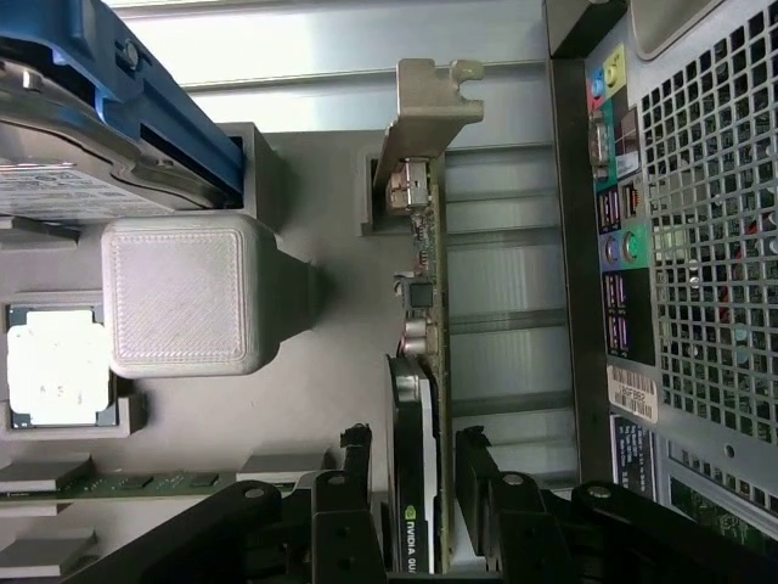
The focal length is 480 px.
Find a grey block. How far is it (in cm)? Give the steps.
Pixel: (181, 298)
Endpoints: (208, 213), (213, 376)
Span in the image = √((213 - 208)² + (376 - 213)²) = 163 px
Real span ≈ 2.8 cm
Distance from the camera = focal length × real span / span in the image = 480 × 2.8 / 163 = 8.2 cm
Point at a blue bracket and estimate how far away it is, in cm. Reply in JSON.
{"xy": [182, 112], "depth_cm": 12.8}
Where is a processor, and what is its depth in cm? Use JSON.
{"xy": [56, 366], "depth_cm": 20.4}
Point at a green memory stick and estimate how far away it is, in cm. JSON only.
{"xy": [108, 484], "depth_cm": 20.6}
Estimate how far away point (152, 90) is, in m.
0.109
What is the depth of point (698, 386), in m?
0.154
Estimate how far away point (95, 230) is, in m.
0.218
